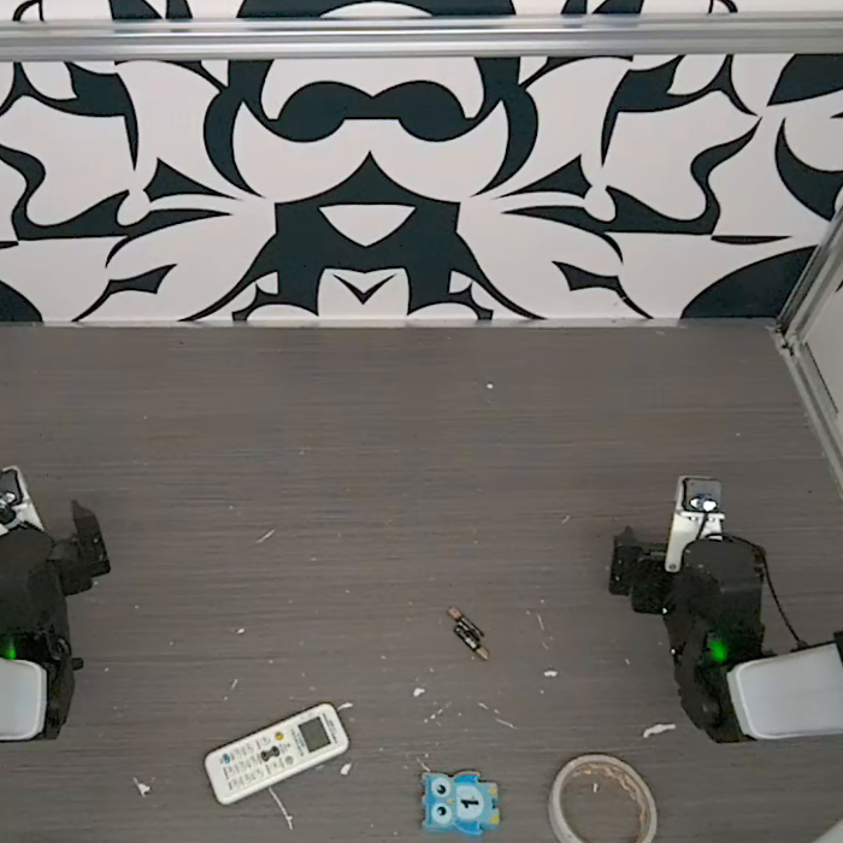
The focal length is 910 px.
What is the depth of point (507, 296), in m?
1.255
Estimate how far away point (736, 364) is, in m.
1.230
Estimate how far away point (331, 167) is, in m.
1.088
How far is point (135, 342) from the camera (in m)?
1.212
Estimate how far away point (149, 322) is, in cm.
125.9
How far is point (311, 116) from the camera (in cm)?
103.6
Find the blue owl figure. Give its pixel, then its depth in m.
(467, 801), 0.828 m
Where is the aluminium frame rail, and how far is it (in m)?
(92, 31), 0.960 m
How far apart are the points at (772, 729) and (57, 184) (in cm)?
93.4
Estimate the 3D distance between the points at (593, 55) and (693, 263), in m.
0.349
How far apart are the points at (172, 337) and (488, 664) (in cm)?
59.3
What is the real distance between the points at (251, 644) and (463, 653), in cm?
21.9
